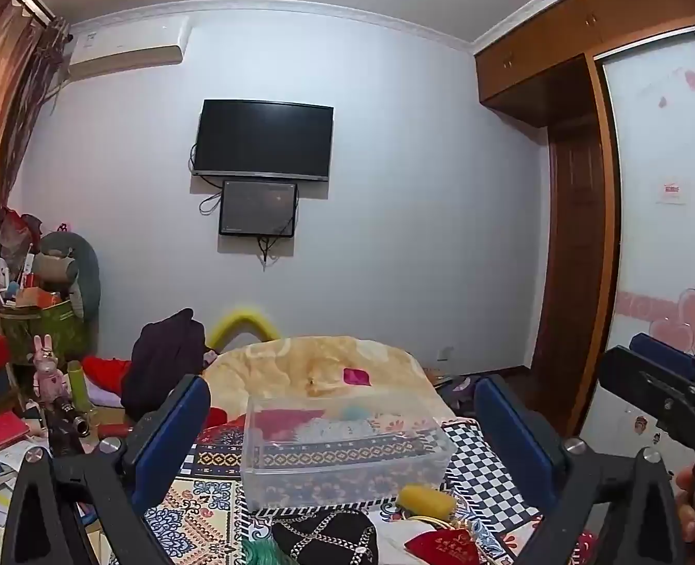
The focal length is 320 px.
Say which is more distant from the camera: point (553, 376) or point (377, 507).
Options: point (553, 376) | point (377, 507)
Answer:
point (553, 376)
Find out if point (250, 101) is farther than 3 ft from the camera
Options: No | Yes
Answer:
Yes
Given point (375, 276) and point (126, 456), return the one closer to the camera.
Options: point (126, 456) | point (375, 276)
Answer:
point (126, 456)
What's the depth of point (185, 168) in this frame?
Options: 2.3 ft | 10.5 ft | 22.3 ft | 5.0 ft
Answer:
5.0 ft
